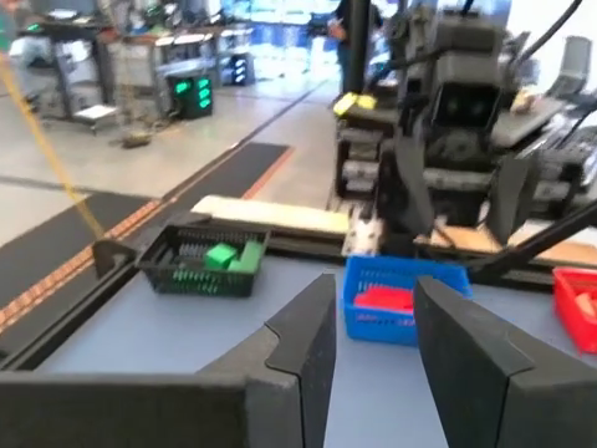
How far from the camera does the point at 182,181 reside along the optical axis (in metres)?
3.16

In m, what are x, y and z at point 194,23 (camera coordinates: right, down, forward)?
(-1.210, -2.369, 4.884)

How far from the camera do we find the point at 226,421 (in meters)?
0.04

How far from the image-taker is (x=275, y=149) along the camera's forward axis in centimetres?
385.8

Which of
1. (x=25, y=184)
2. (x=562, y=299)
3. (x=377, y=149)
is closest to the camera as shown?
(x=377, y=149)

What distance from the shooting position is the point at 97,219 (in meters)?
2.57

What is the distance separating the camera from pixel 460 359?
0.07 meters

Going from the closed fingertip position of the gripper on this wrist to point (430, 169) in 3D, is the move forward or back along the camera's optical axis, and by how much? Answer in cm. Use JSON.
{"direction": "forward", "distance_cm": 20.0}

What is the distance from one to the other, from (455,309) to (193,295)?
50.3 centimetres

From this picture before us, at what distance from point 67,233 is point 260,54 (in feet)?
12.91

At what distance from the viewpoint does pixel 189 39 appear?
190.72 inches

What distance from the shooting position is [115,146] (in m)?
3.86

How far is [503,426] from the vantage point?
57mm

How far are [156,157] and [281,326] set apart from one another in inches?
150.62

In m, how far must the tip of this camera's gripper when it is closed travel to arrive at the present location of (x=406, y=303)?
0.43

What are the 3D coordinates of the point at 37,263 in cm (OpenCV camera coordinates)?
(-128.8, 19.6, 211.8)

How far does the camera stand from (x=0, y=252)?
221.0cm

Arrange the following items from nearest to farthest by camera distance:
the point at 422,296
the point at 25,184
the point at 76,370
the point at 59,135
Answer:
the point at 422,296, the point at 76,370, the point at 25,184, the point at 59,135

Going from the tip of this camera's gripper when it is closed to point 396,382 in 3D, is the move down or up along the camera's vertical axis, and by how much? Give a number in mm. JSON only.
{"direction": "down", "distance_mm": 148}

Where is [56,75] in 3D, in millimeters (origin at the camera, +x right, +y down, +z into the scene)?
(-2395, -1481, 4242)

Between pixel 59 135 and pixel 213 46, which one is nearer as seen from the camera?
pixel 59 135

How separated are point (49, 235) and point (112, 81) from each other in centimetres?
285.9

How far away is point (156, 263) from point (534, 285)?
1.759ft

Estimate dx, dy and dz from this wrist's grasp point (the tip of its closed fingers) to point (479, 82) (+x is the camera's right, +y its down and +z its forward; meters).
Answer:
(0.106, -0.119, 0.163)

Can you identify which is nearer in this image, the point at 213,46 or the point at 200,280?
the point at 200,280

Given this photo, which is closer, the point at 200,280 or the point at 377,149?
the point at 377,149

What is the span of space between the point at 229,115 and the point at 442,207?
4952 mm
